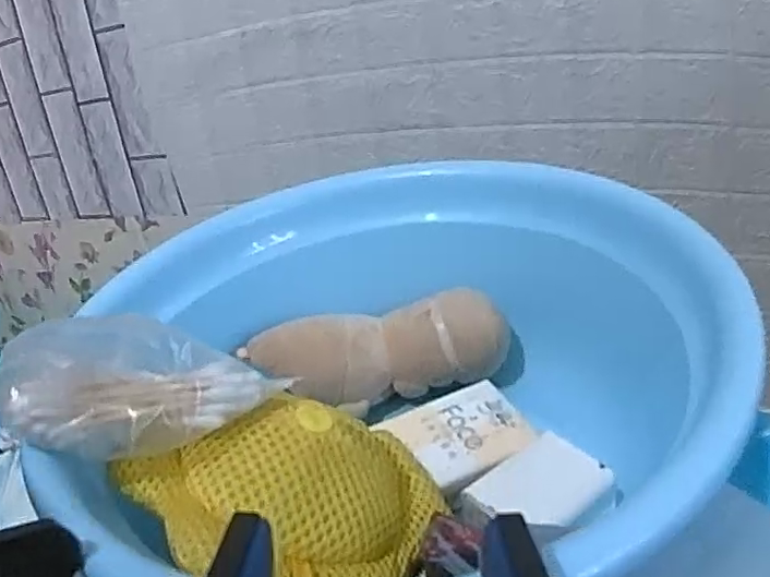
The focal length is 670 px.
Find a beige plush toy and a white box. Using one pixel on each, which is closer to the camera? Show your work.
Beige plush toy: at (345, 360), depth ≈ 29.8 cm
White box: at (551, 483), depth ≈ 22.8 cm
Comparison: 22.8 < 29.8
Closer: white box
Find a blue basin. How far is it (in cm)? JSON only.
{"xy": [630, 311], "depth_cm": 25.2}
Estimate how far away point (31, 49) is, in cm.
79.5
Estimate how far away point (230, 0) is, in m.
0.68
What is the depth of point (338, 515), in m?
0.20
